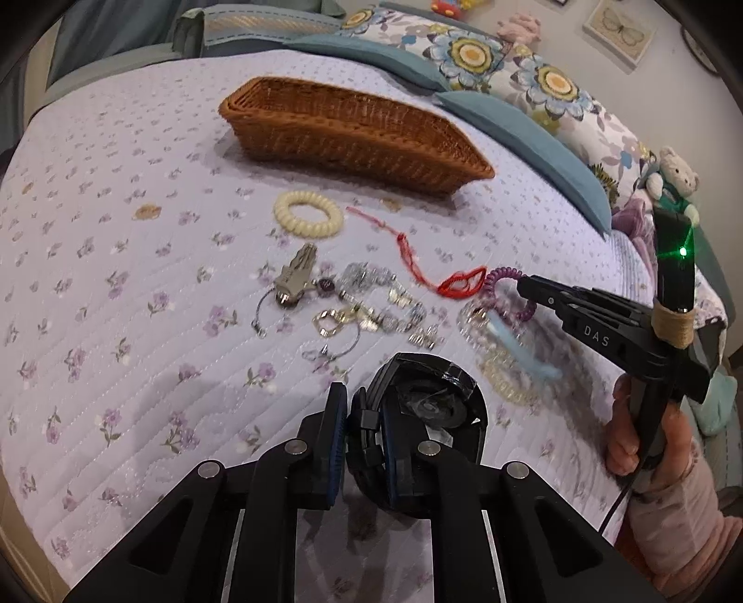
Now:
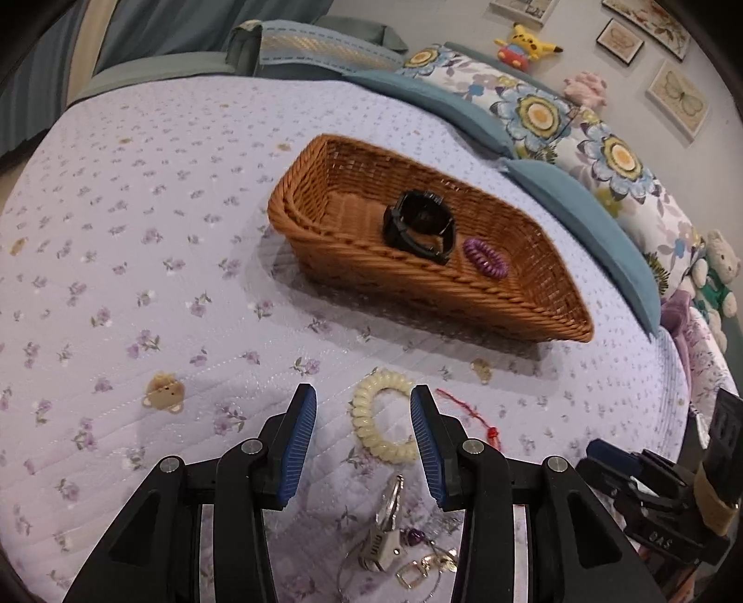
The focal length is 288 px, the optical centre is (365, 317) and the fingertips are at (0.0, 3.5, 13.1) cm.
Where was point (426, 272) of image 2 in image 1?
[333, 125]
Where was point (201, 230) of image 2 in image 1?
[173, 144]
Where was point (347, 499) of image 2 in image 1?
[269, 256]
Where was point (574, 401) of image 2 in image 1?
[497, 241]
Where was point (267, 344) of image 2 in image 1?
[218, 184]
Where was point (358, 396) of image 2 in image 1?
[280, 204]
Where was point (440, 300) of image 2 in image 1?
[348, 153]
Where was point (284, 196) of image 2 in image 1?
[230, 104]
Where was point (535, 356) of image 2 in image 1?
[450, 207]
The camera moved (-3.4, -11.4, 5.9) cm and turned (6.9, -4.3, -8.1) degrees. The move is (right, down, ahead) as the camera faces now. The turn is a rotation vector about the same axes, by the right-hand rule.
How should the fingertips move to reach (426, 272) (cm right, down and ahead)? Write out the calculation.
Match in image 1: (333, 125)
Lens distortion: too large to triangulate
Depth ≈ 15.7 cm
Right of the camera = (x − centre x) × depth ÷ focal length = (426 − 365) × 15.7 ÷ 288 = 3.3 cm
Down from the camera = (y − centre y) × depth ÷ focal length = (272 − 317) × 15.7 ÷ 288 = -2.5 cm
Offset = (right, down, depth) − fingertips = (3.3, -2.5, 15.7) − (0.0, 3.5, 13.1) = (3.3, -6.0, 2.6) cm
If I closed now, would that point be between the fingertips? no
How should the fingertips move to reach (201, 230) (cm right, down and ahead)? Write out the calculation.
Match in image 1: (173, 144)
Lens distortion: too large to triangulate
Depth ≈ 18.5 cm
Right of the camera ≈ -12.4 cm
Down from the camera ≈ -6.6 cm
Offset = (right, down, depth) − fingertips = (-12.4, -6.6, 18.5) − (0.0, 3.5, 13.1) = (-12.4, -10.1, 5.4) cm
If I closed now, would that point be between the fingertips? no
